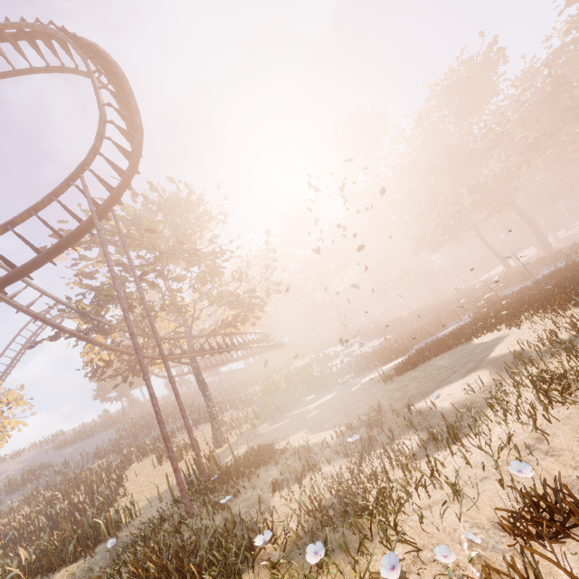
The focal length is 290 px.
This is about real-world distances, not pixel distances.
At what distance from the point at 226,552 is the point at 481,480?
3.95m

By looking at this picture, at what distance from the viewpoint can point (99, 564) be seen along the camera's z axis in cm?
880

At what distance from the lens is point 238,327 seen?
2706cm

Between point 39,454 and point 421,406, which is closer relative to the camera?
point 421,406

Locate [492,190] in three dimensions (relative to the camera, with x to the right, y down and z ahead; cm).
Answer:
(2767, -1350, 3944)

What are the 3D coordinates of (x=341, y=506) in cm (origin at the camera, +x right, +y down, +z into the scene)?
(85, 353, 472)

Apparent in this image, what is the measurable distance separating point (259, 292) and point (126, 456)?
18.8m

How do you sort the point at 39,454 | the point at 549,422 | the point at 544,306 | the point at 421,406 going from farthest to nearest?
the point at 39,454
the point at 544,306
the point at 421,406
the point at 549,422

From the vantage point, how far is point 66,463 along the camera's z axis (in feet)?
111

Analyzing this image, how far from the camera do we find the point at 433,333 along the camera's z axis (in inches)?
1008

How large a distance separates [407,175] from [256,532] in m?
53.2

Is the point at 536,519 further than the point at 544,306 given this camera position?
No

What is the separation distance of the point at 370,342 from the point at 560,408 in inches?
1306

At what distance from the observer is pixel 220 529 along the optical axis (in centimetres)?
542

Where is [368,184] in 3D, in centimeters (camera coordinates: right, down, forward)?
(1747, -2325, 6388)

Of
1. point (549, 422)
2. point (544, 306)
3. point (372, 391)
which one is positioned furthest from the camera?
point (372, 391)

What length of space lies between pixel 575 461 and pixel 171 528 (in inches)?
336

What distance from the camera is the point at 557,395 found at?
4055 mm

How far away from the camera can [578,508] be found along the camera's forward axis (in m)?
2.83

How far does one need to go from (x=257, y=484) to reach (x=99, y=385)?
57.2m

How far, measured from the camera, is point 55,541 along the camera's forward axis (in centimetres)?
1108

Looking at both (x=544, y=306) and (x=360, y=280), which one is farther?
(x=360, y=280)

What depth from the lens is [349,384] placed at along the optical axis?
2070cm
